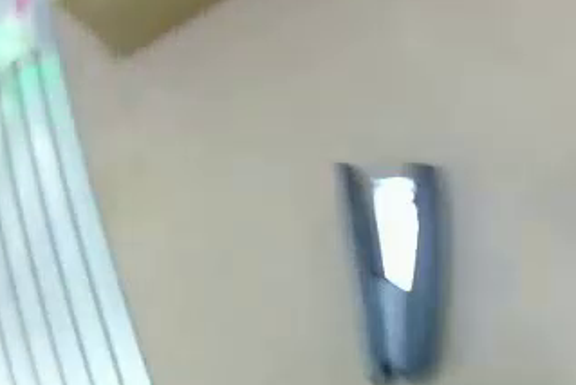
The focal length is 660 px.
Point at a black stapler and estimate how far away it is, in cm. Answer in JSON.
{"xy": [394, 268], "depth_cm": 34.1}
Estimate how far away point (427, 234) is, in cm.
34.0
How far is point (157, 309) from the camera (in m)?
0.404
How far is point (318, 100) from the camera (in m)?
0.394
